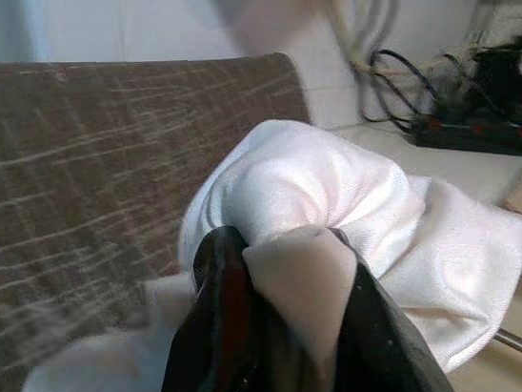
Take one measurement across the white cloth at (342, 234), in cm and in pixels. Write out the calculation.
Real size: about 8.6 cm
Opposite edges: (207, 181), (510, 300)
Size in pixels = sqrt((510 - 207)^2 + (300 - 181)^2) = 326 px
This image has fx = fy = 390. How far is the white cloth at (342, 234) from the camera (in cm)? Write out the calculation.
Distance = focal length * real size / size in pixels = 390 * 8.6 / 326 = 10.3 cm
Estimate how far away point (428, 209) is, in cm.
11.4
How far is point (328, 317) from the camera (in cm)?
6.1
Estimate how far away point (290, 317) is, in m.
0.06
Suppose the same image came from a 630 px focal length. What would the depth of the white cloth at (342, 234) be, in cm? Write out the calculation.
Distance = focal length * real size / size in pixels = 630 * 8.6 / 326 = 16.6 cm
